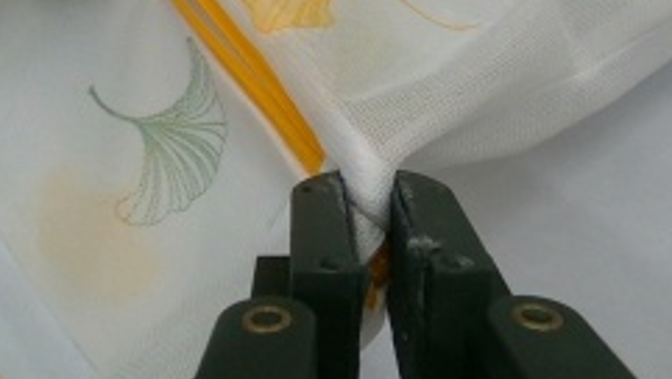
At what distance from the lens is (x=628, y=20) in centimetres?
15.1

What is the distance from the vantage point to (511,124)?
0.143m

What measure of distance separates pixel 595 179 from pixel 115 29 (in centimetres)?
16.3

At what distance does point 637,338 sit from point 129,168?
0.151 m

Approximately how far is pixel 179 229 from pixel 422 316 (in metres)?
0.115

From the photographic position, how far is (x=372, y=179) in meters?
0.110

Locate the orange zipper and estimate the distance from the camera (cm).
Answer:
(263,104), 16.2 cm

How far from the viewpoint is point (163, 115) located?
0.633 ft

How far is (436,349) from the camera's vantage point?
0.078m

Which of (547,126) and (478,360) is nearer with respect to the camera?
(478,360)

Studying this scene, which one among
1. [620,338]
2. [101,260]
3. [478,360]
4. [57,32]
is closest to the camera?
[478,360]

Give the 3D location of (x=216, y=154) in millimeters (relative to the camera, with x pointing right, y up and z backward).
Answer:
(-37, 11, -185)

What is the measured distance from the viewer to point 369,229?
106 mm

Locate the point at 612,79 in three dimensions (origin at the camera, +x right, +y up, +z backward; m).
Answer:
(0.069, 0.028, -0.154)

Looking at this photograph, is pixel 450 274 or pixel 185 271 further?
pixel 185 271

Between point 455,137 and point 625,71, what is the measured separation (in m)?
0.057

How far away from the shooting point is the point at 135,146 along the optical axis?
0.192 meters

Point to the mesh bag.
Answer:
(467, 68)

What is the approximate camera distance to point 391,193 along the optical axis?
106 mm
